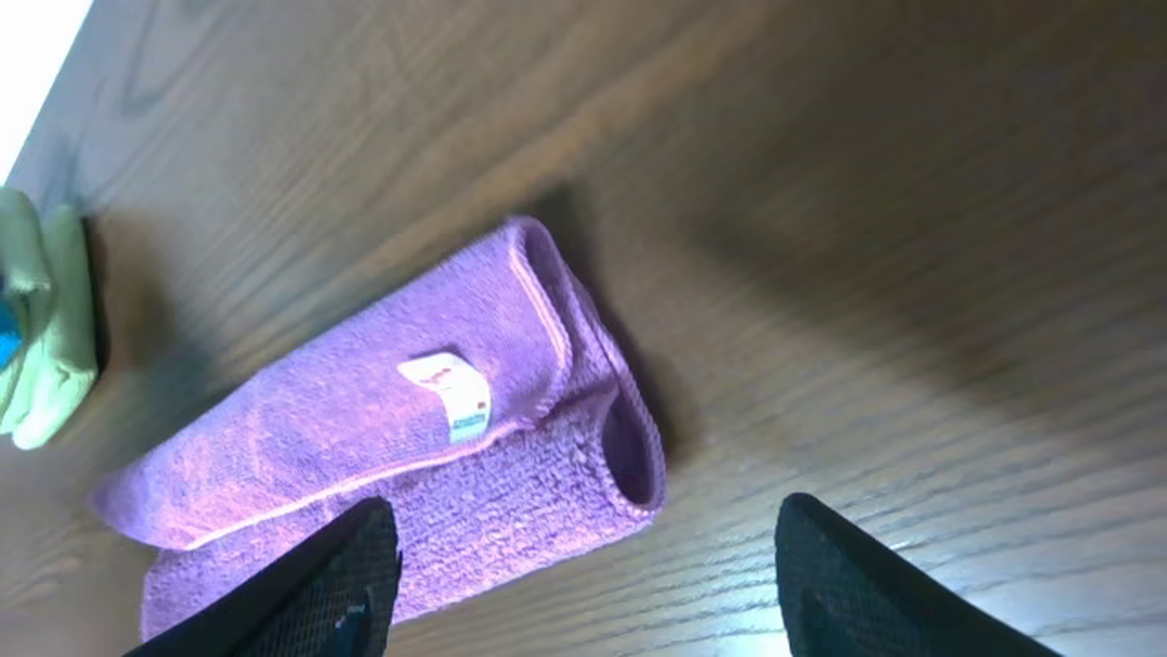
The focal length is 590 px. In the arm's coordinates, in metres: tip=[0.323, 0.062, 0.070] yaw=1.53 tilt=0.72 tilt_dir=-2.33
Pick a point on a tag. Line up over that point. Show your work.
Tag: pixel (440, 373)
Where the gripper would land: (742, 457)
Error right in the image ≈ -0.092 m
Error up in the image ≈ 0.021 m
Image right, in the arm's axes = (cos(yaw), sin(yaw)) = (cos(1.53), sin(1.53)) = (0.041, 0.999)
Image up, in the arm's axes = (-sin(yaw), cos(yaw)) = (-0.999, 0.041)
Move = error right × image right + error up × image up = -0.092 × (0.041, 0.999) + 0.021 × (-0.999, 0.041) = (-0.025, -0.091) m
Goal = tip + move = (0.323, 0.062) + (-0.025, -0.091) = (0.298, -0.029) m
Length of the move = √((-0.025)² + (-0.091)²) = 0.094 m
Lined up before the move (within 0.02 m)? 0.094 ≥ 0.02, so no
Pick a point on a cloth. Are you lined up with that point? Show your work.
Cloth: pixel (50, 371)
Where the gripper would land: (742, 457)
Error right in the image ≈ -0.445 m
Error up in the image ≈ 0.010 m
Image right, in the arm's axes = (cos(yaw), sin(yaw)) = (cos(1.53), sin(1.53)) = (0.041, 0.999)
Image up, in the arm's axes = (-sin(yaw), cos(yaw)) = (-0.999, 0.041)
Move = error right × image right + error up × image up = -0.445 × (0.041, 0.999) + 0.010 × (-0.999, 0.041) = (-0.028, -0.444) m
Goal = tip + move = (0.323, 0.062) + (-0.028, -0.444) = (0.295, -0.382) m
Length of the move = √((-0.028)² + (-0.444)²) = 0.445 m
Lined up (within 0.02 m)? 0.445 ≥ 0.02, so no
